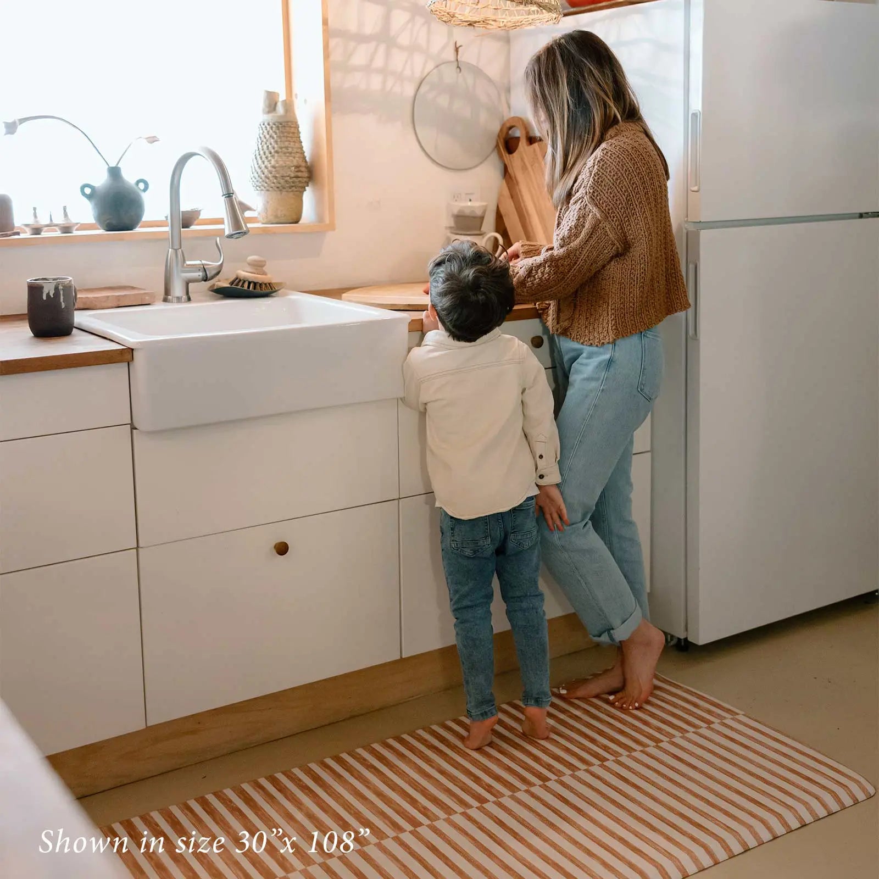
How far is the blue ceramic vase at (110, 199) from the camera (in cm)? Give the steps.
Edges: (79, 190), (147, 190)
Real span parallel to the image plane ≈ 15.2 cm
Apparent span = 147 - 79 = 68 px
Focal length ≈ 1050 px
Depth = focal length × real span / apparent span = 1050 × 15.2 / 68 = 234.7 cm
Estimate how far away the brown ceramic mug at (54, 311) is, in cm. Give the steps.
Edges: (51, 277), (51, 338)
Real span parallel to the image plane ≈ 11.2 cm
Apparent span = 338 - 277 = 61 px
Depth = focal length × real span / apparent span = 1050 × 11.2 / 61 = 192.8 cm
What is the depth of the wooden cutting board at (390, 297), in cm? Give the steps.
Edges: (341, 297), (428, 297)
Real span parallel to the image plane ≈ 20.1 cm
Apparent span = 428 - 341 = 87 px
Depth = focal length × real span / apparent span = 1050 × 20.1 / 87 = 242.6 cm
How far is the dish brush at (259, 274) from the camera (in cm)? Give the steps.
Edges: (228, 283), (283, 283)
Real span parallel to the image plane ≈ 12.5 cm
Apparent span = 283 - 228 = 55 px
Depth = focal length × real span / apparent span = 1050 × 12.5 / 55 = 238.6 cm
